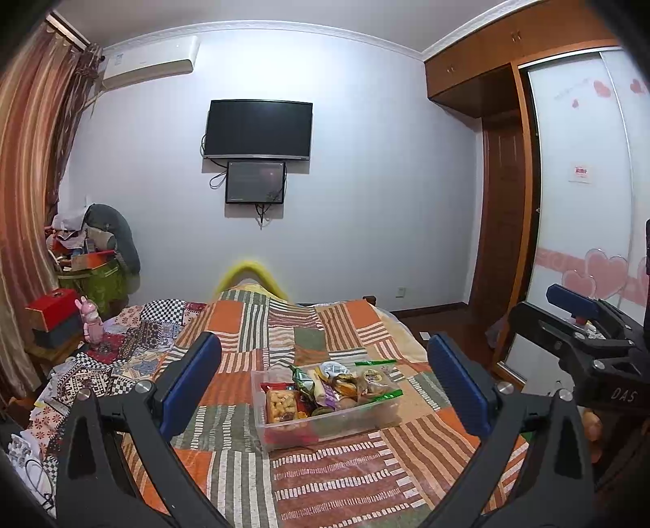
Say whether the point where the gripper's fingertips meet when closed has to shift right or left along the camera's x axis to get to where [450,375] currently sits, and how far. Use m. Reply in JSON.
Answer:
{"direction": "right", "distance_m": 0.052}

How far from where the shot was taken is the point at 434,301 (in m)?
2.288

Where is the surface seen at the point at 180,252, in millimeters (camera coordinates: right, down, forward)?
(-1044, -75, 1576)

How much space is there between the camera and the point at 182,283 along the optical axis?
5.321 feet

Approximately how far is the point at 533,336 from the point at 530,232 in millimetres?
1408

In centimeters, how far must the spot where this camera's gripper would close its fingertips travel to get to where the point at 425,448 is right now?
36.6

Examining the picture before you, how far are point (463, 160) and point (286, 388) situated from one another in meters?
2.480

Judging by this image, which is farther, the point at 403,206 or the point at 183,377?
the point at 403,206

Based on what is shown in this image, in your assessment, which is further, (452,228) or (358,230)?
(452,228)

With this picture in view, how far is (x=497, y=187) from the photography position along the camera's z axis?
1.879 m

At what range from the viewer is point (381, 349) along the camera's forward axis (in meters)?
0.767

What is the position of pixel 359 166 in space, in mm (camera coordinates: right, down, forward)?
(252, -733, 1788)

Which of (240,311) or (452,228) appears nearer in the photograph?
(240,311)

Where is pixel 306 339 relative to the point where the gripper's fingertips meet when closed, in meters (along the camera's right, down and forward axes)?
(-0.062, 0.213, 0.653)

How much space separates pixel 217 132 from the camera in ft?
4.621

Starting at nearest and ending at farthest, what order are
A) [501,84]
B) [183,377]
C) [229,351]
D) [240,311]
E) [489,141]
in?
[183,377] → [229,351] → [240,311] → [501,84] → [489,141]

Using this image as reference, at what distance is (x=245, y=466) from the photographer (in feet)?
0.955

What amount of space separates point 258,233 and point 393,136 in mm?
1315

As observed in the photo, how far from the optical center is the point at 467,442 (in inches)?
11.31

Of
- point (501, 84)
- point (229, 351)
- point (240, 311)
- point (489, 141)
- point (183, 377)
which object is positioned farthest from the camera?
point (489, 141)

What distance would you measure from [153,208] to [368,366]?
1761 mm

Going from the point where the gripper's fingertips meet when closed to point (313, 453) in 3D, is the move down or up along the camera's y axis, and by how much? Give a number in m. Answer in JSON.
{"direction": "down", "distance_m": 0.278}

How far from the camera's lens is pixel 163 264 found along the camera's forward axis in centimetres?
155.2

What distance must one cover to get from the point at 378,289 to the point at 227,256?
1.239m

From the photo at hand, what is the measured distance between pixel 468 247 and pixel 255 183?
2.076m

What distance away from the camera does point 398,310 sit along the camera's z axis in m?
2.185

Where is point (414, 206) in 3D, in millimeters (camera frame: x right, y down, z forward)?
(752, -474, 1989)
